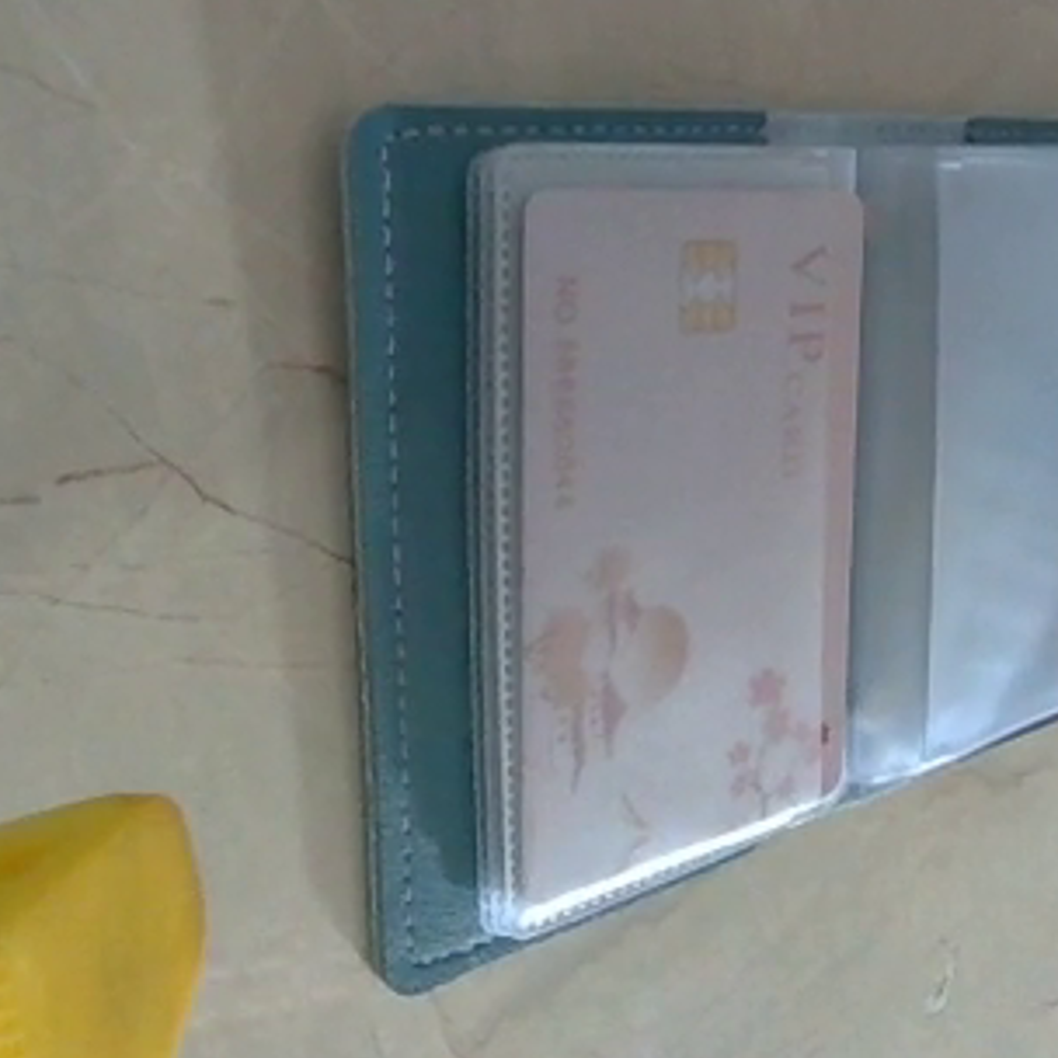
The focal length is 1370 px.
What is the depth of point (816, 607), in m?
0.189
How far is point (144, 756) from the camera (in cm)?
14.1
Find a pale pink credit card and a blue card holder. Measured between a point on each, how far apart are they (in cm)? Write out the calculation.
Pale pink credit card: pixel (690, 311), depth ≈ 16.8 cm
Blue card holder: pixel (412, 273), depth ≈ 15.1 cm
Difference across the image ≈ 3.0 cm
Depth difference = 16.8 − 15.1 = 1.7 cm
Straight-line distance = √(difference across the image² + depth difference²) = √(3.0² + 1.7²) = 3.4 cm
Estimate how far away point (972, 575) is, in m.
0.211
